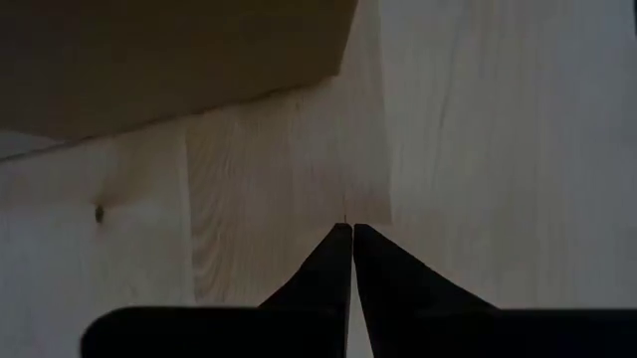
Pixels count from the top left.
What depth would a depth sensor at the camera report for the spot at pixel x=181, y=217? around 5.3 in
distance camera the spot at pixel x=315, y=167 around 5.3 in
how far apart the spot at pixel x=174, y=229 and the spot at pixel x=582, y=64 around 7.5 in
